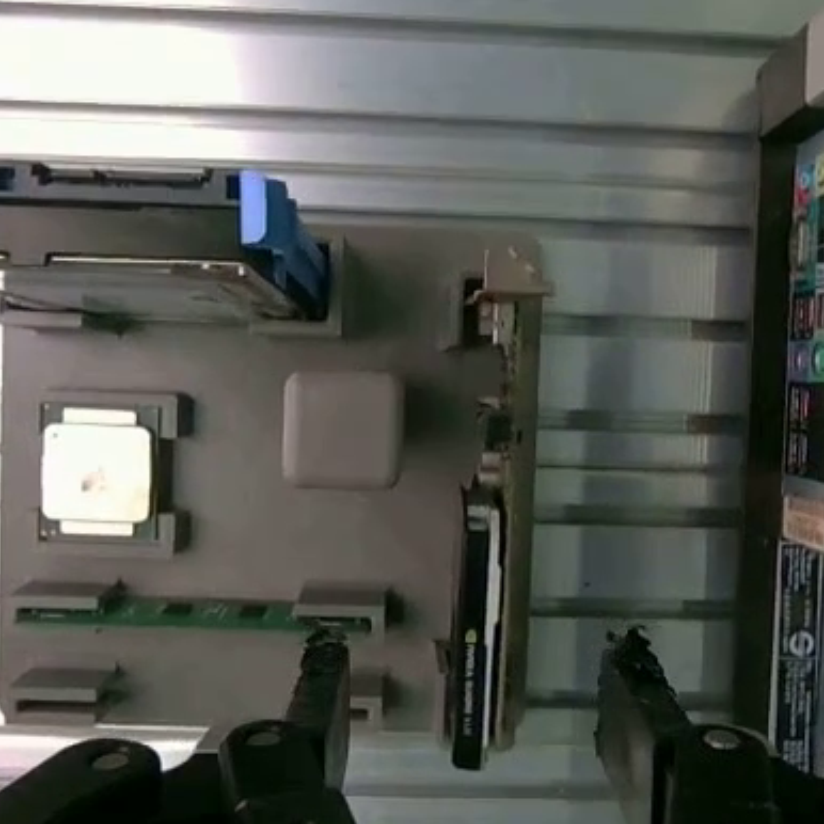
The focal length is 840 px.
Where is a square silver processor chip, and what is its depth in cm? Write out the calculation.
Position in the image: (94, 466)
Opposite edges: (41, 474), (152, 474)
Apparent size = 152 - 41 = 111 px
Physical size ≈ 4.3 cm
Distance = focal length * physical size / apparent size = 840 * 4.3 / 111 = 32.5 cm
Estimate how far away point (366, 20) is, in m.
0.347
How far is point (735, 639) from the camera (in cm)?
35.5
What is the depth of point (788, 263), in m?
0.335
